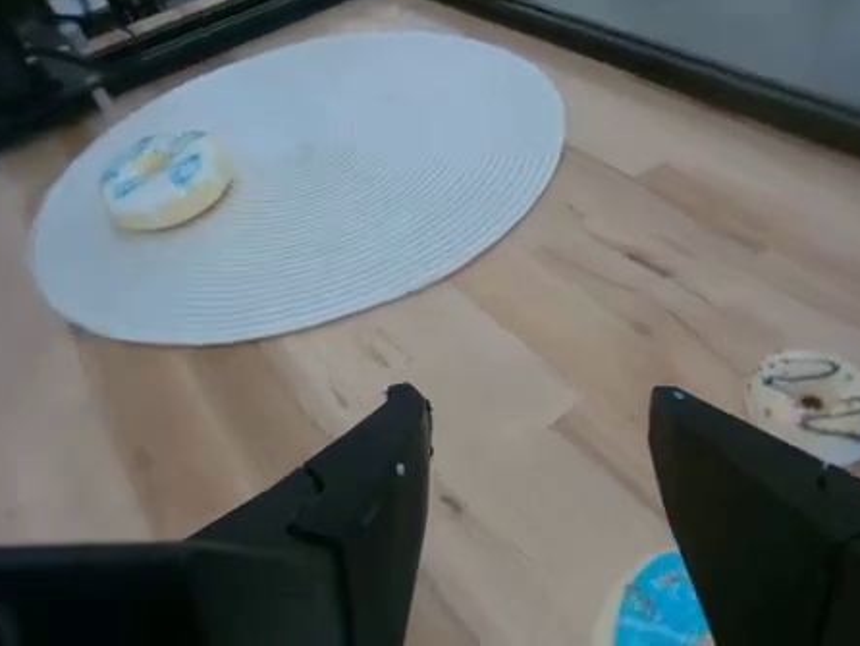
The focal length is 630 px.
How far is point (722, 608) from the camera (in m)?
0.081
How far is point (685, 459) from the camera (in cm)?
9.0
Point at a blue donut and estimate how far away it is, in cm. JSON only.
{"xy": [664, 598], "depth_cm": 18.1}
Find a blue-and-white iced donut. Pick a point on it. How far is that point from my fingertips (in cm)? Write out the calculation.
Where the fingertips would meet: at (546, 408), depth ≈ 10.9 cm
Blue-and-white iced donut: at (168, 180), depth ≈ 38.4 cm
Ahead = object depth − fingertip depth = 38.4 − 10.9 = 27.5 cm
Right of the fingertips ≈ -20.7 cm
Down from the fingertips ≈ -9.4 cm
Straight-line distance = √(ahead² + right² + down²) = √(27.5² + (-20.7)² + (-9.4)²) = 35.7 cm
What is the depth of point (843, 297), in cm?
28.6
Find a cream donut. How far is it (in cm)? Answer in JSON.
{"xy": [812, 405], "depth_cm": 23.2}
